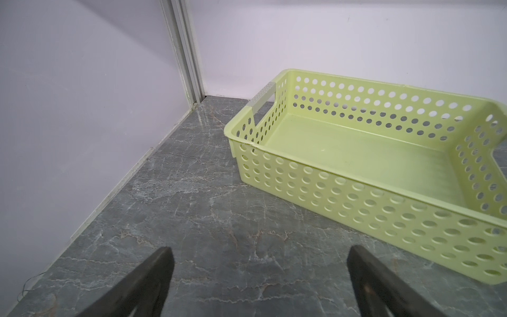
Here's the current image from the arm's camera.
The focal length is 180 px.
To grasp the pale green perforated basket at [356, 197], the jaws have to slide right.
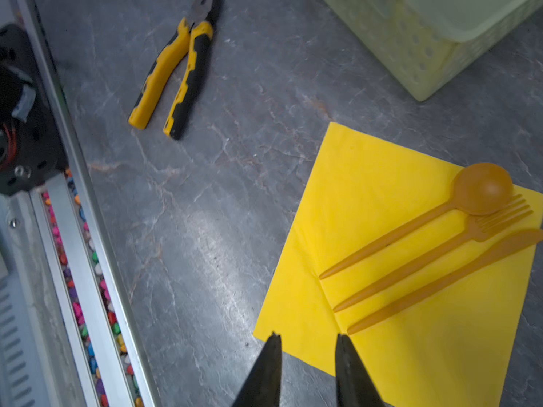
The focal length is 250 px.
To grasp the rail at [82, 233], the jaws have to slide left.
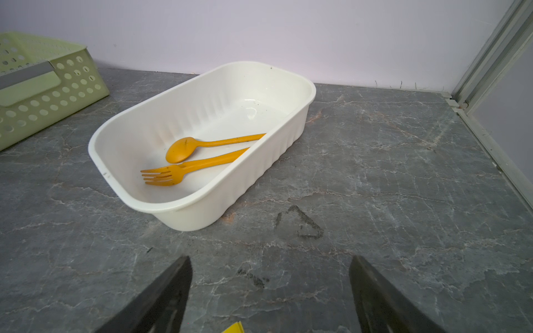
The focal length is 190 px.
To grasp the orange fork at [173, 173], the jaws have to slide left.
